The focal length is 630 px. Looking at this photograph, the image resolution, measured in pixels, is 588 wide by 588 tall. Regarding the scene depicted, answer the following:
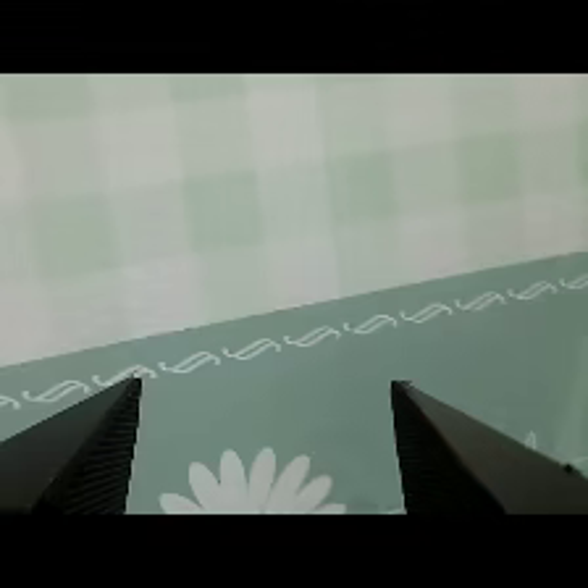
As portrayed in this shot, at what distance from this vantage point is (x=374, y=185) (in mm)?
354

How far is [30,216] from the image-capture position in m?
0.32

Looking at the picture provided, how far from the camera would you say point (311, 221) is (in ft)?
1.14

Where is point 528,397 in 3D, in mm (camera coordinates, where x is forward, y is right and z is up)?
(389, 157, -58)

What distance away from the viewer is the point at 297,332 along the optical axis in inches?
13.88

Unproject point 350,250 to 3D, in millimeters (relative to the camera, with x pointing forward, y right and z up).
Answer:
(355, 43, 30)

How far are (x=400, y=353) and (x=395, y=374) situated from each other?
13mm

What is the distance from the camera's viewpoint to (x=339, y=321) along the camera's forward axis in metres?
0.36

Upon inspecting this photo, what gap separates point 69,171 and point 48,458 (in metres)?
0.26

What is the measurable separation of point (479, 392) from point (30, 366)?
0.26 meters

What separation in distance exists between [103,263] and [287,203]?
0.10 m

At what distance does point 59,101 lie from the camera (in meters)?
0.31

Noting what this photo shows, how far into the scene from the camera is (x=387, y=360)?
36.6 cm

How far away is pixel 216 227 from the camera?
33.7 centimetres

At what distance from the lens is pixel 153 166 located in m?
0.33

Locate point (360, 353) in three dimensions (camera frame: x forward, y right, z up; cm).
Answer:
(36.2, 5.0, -2.8)

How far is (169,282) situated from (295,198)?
8.2 centimetres

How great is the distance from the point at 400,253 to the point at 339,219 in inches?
1.63
